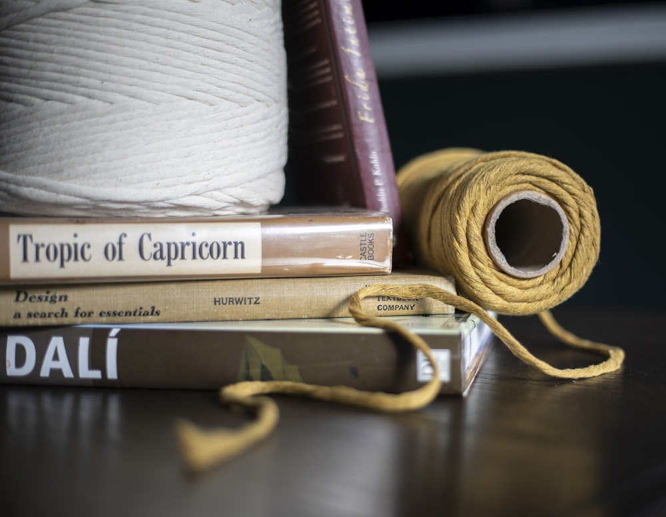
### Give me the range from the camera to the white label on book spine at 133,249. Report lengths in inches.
14.9

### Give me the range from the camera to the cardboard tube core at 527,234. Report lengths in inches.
16.8

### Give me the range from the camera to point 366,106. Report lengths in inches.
17.7

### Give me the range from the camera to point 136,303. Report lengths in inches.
15.2

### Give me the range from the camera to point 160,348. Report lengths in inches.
14.8

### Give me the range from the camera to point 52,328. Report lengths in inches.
15.1

